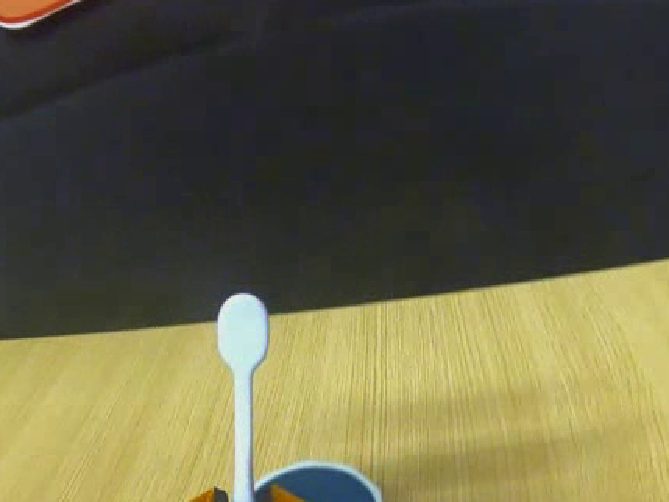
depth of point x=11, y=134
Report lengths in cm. 38.0cm
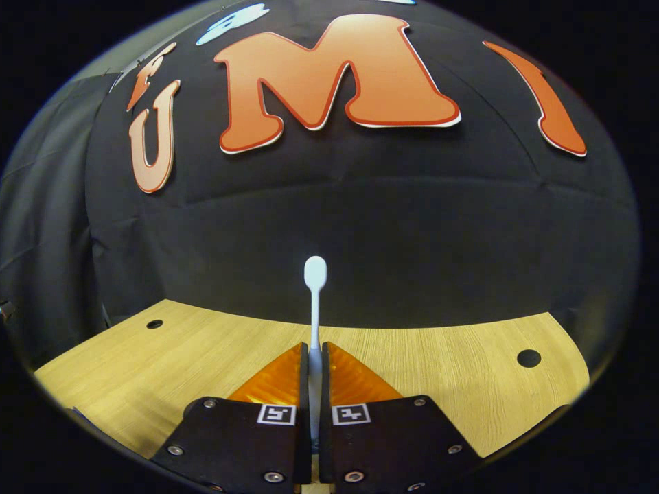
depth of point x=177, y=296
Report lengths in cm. 57.5cm
